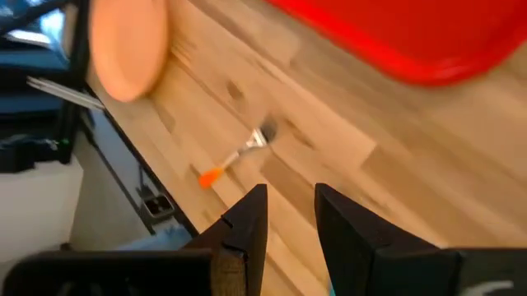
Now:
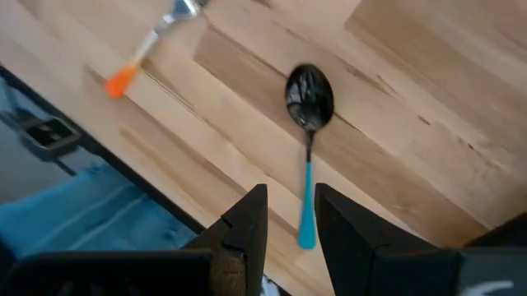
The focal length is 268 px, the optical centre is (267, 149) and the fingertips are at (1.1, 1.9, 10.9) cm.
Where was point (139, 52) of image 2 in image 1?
[225, 162]
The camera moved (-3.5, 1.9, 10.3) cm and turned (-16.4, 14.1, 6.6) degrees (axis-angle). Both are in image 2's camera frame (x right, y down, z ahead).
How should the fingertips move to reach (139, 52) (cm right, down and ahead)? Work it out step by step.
Match in image 1: (225, 162)
Lens distortion: small
Corrected for the turn = (225, 162) rotated by (16.4, -14.1, -6.6) degrees = (148, 91)
Parallax in y = 91 − 52 = 39 px
Pixels from centre = 91 − 149 = -58 px
Depth = (focal length × move down − pixels from centre × move ahead) ÷ parallax = (268 × 1.9 − (-58) × 10.3) ÷ 39 = (509.2 − (-597.4)) ÷ 39 = 1106.6 ÷ 39 = 28.4 cm
Right of the camera ≈ -13.8 cm
Down from the camera ≈ -10.5 cm
Offset = (right, down, depth) − fingertips = (-13.8, -10.5, 28.4) − (1.1, 1.9, 10.9) = (-14.9, -12.4, 17.5) cm
Would the fingertips close on that exact spot? no
